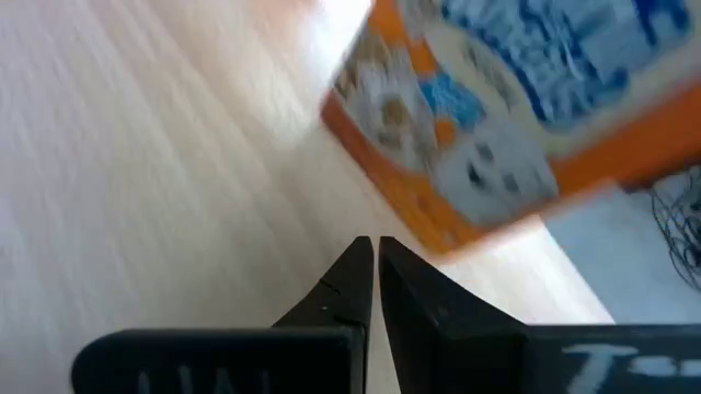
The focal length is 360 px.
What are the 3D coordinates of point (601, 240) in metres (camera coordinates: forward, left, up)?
(1.742, -1.246, -0.218)

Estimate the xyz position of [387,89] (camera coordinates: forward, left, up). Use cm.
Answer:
(10.0, -1.1, 3.0)

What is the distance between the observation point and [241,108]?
0.406ft

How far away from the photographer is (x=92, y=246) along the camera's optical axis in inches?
3.39

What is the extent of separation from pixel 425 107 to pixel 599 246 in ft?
6.66

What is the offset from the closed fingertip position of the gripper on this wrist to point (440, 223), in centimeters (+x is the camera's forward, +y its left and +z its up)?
(0.2, -1.8, 1.0)

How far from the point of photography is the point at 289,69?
0.14 metres

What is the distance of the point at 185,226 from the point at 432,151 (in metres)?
0.07

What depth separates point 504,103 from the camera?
8.0 centimetres

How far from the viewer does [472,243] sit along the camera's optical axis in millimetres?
107

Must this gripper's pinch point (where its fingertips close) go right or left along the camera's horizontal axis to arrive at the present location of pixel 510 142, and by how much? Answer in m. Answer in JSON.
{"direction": "right", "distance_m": 0.028}

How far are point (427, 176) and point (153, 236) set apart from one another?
3.01 inches

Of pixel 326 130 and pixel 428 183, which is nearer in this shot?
pixel 428 183

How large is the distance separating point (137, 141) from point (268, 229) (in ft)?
0.15

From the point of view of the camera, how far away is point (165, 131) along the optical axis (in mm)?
110

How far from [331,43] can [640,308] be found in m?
2.10

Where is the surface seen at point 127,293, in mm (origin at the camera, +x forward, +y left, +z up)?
(85, 53, -23)

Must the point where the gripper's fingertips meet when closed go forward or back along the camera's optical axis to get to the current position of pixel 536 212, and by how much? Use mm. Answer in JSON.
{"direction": "back", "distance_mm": 19}

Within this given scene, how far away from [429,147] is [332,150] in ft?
0.14

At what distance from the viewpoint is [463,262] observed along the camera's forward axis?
0.13 m

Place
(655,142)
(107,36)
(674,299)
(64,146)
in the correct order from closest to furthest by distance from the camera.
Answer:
(655,142)
(64,146)
(107,36)
(674,299)

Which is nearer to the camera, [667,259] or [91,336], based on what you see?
[91,336]

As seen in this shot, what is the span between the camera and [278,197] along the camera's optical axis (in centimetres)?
11.4

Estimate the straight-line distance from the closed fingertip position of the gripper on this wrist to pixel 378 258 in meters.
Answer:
0.004

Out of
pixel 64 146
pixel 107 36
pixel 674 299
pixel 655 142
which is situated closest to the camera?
pixel 655 142

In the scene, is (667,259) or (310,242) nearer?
(310,242)

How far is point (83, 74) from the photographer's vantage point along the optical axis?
107 millimetres
